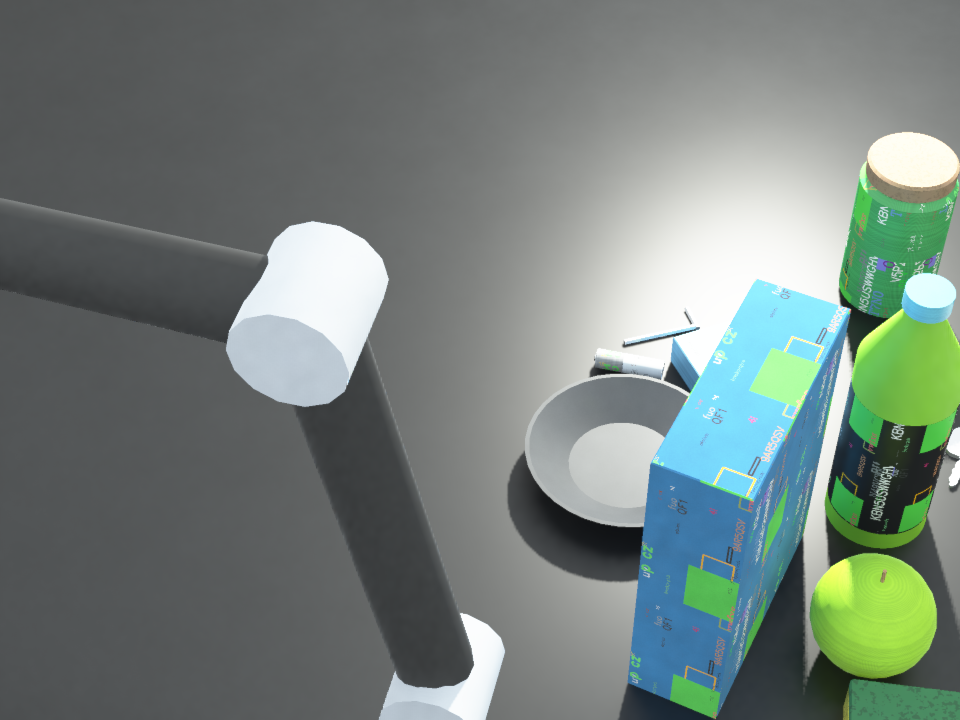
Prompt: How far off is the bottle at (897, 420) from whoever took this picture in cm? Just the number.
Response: 108.6

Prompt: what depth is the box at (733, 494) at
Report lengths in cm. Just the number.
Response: 93.4

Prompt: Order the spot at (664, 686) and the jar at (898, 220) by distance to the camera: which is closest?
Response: spot at (664, 686)

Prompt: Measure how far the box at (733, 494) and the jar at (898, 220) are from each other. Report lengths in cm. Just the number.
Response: 39.7

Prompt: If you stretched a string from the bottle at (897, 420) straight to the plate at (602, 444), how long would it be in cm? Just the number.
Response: 23.0

